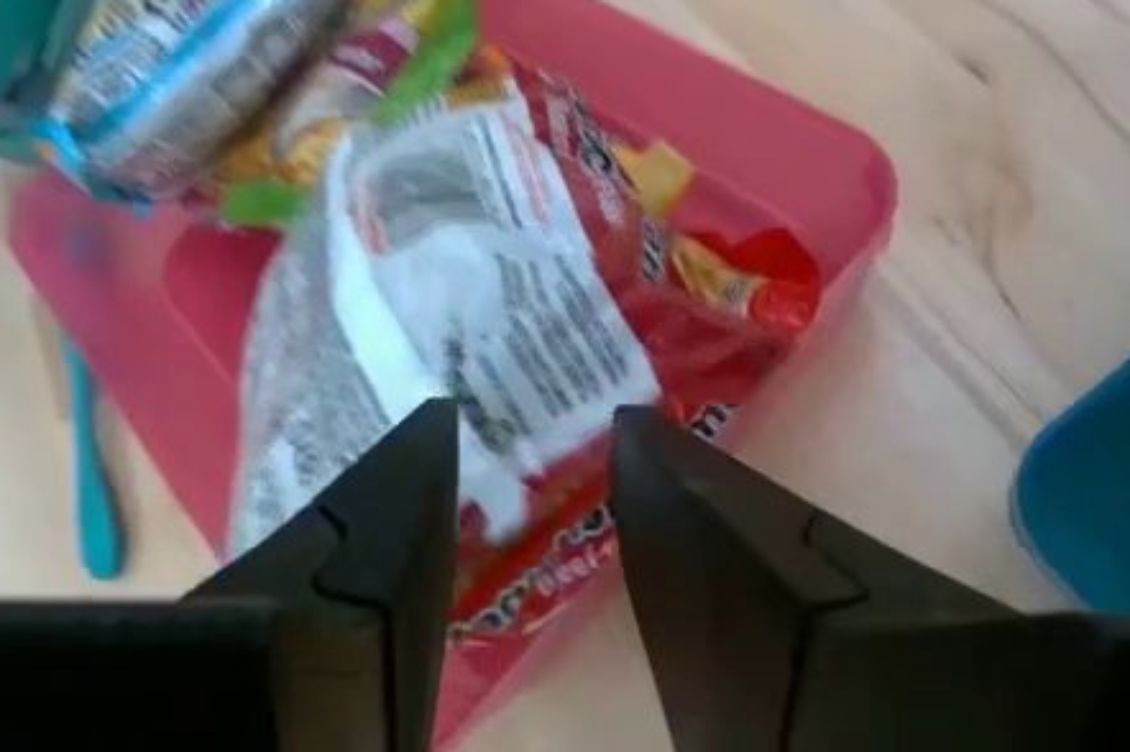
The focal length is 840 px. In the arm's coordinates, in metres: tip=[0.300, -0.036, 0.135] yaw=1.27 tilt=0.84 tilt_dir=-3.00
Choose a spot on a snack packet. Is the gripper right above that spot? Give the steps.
Snack packet: at (218, 1)
Where the gripper would land: (725, 540)
Offset right in the picture ≈ -0.104 m
Offset up in the picture ≈ 0.140 m
Picture right, in the arm's axes = (cos(yaw), sin(yaw)) = (cos(1.27), sin(1.27)) = (0.296, 0.955)
Picture up, in the arm's axes = (-sin(yaw), cos(yaw)) = (-0.955, 0.296)
Move = offset right × picture right + offset up × picture up = -0.104 × (0.296, 0.955) + 0.140 × (-0.955, 0.296) = (-0.164, -0.058) m
New position = tip + move = (0.300, -0.036) + (-0.164, -0.058) = (0.136, -0.094) m
Distance to move = √((-0.164)² + (-0.058)²) = 0.174 m
Lined up (within 0.02 m)? 0.174 ≥ 0.02, so no
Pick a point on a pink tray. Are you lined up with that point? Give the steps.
Pink tray: at (144, 280)
Where the gripper would land: (725, 540)
Offset right in the picture ≈ -0.223 m
Offset up in the picture ≈ 0.114 m
Picture right, in the arm's axes = (cos(yaw), sin(yaw)) = (cos(1.27), sin(1.27)) = (0.296, 0.955)
Picture up, in the arm's axes = (-sin(yaw), cos(yaw)) = (-0.955, 0.296)
Move = offset right × picture right + offset up × picture up = -0.223 × (0.296, 0.955) + 0.114 × (-0.955, 0.296) = (-0.175, -0.179) m
New position = tip + move = (0.300, -0.036) + (-0.175, -0.179) = (0.125, -0.215) m
Distance to move = √((-0.175)² + (-0.179)²) = 0.250 m
Lined up (within 0.02 m)? 0.250 ≥ 0.02, so no
